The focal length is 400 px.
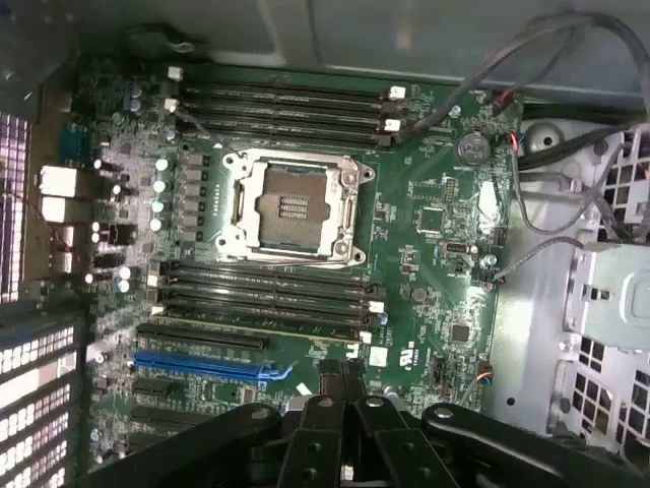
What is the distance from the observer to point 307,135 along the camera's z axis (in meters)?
0.267

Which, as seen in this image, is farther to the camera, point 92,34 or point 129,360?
point 129,360

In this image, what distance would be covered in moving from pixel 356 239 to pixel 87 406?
0.231 m

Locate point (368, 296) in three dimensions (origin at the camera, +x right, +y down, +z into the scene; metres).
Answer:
(0.029, 0.031, 0.266)

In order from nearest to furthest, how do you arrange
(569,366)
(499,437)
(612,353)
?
(499,437) < (612,353) < (569,366)

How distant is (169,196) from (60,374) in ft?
0.459

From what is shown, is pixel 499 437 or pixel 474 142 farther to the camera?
pixel 474 142

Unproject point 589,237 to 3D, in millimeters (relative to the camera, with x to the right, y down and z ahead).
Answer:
(182, -8, 271)

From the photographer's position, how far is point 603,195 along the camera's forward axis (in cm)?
26.6

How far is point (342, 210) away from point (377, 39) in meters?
0.103

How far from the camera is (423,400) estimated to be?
274 mm

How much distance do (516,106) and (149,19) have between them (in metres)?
0.231

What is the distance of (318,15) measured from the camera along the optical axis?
0.650 ft

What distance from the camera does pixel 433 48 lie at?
0.220 metres

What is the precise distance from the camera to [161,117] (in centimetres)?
27.4

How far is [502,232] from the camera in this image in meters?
0.264

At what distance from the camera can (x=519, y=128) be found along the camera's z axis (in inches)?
10.23

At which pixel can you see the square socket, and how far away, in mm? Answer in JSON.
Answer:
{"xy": [296, 208], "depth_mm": 269}

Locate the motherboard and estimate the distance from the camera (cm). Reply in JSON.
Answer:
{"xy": [427, 234], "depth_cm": 26.8}
